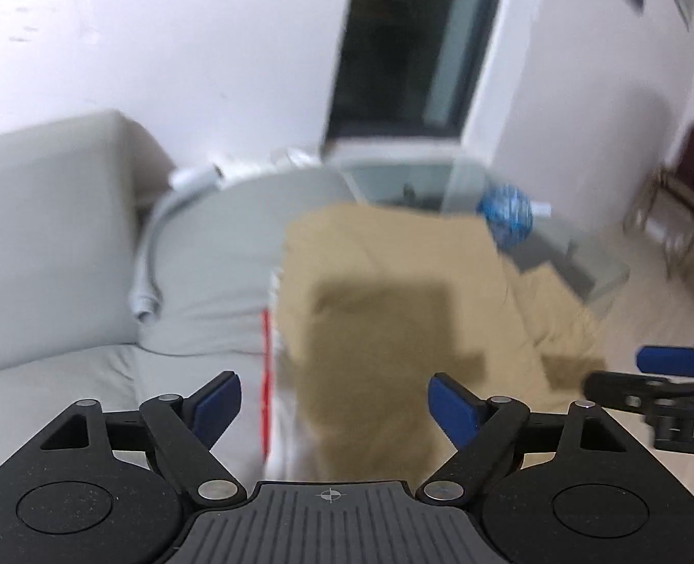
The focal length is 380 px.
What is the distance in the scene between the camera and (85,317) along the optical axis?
1.254ft

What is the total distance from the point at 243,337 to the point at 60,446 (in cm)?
28.6

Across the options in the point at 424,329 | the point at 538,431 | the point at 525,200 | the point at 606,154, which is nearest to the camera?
the point at 538,431

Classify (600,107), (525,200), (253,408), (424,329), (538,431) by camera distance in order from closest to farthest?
1. (538,431)
2. (424,329)
3. (253,408)
4. (525,200)
5. (600,107)

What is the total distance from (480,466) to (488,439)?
0.012m

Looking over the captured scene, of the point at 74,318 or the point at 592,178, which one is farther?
the point at 592,178

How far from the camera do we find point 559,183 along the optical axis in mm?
1277

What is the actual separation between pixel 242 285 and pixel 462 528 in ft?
1.186

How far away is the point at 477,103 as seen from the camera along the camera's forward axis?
0.955 meters

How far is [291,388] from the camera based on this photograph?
0.231 metres

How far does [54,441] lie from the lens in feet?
0.221

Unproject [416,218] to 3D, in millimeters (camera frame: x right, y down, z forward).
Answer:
(57, -52, 307)

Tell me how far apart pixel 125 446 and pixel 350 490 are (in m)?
0.061

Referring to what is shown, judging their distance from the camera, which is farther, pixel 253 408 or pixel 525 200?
pixel 525 200

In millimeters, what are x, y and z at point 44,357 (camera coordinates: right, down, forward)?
(-375, 91, 359)

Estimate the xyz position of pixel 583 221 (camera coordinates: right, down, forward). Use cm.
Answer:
(121.4, -31.5, 167.8)

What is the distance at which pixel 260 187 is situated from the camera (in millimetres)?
475

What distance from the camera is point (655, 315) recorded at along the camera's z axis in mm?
1387

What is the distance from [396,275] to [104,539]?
243mm

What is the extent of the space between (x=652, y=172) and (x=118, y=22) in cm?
309.1

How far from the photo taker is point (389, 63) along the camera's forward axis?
0.797 m

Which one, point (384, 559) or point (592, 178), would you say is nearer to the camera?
point (384, 559)

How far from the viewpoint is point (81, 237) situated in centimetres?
36.0
